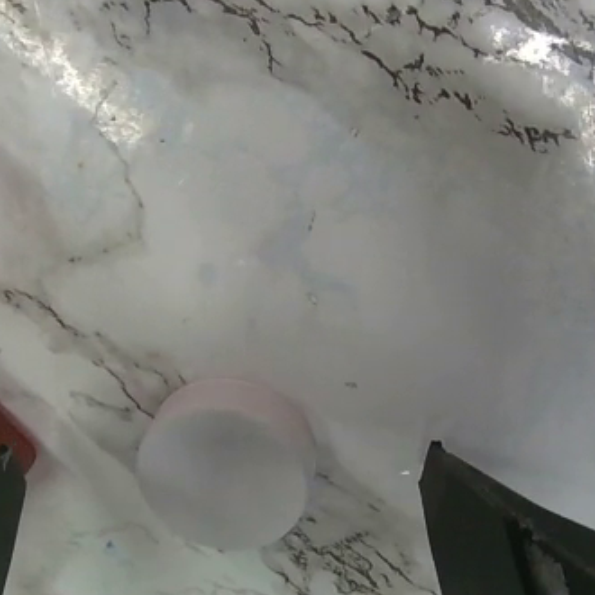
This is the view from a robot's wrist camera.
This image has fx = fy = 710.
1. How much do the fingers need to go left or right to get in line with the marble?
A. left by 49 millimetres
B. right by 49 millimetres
B. right by 49 millimetres
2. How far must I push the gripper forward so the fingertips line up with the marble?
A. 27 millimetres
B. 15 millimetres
A. 27 millimetres
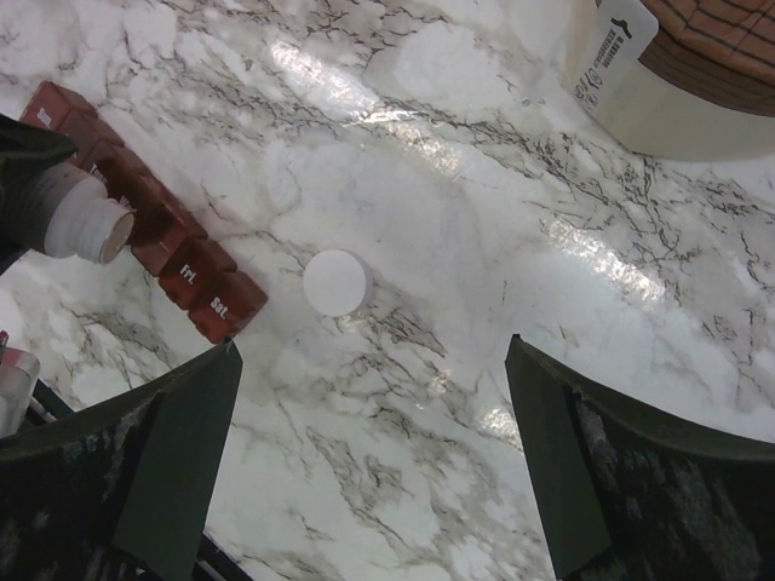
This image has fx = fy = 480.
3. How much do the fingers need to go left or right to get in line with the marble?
Right by 18 millimetres.
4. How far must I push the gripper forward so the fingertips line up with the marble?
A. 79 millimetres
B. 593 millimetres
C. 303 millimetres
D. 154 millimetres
D. 154 millimetres
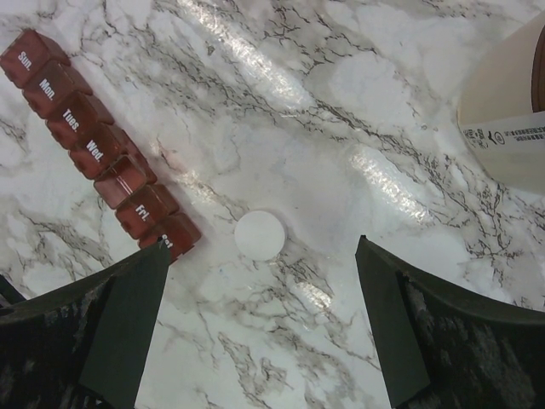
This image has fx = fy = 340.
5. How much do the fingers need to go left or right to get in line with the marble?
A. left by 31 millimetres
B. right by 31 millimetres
B. right by 31 millimetres
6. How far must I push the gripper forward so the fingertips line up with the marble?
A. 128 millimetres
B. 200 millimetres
A. 128 millimetres
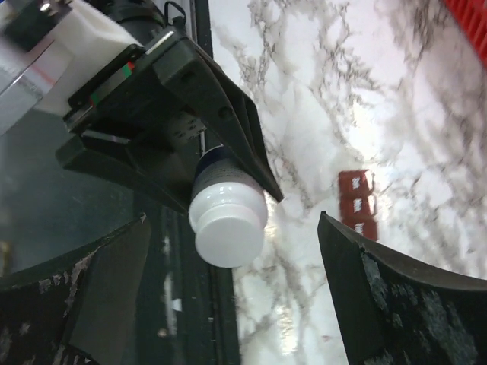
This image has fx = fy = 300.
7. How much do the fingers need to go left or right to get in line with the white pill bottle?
Left by 3 millimetres.
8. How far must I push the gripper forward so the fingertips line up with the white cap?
6 millimetres.
